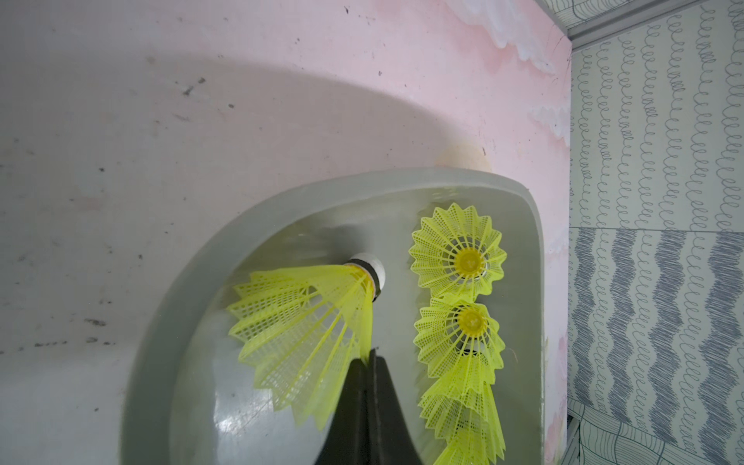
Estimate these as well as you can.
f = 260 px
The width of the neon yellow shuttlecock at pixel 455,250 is 62 millimetres.
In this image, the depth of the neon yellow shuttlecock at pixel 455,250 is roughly 195 millimetres.
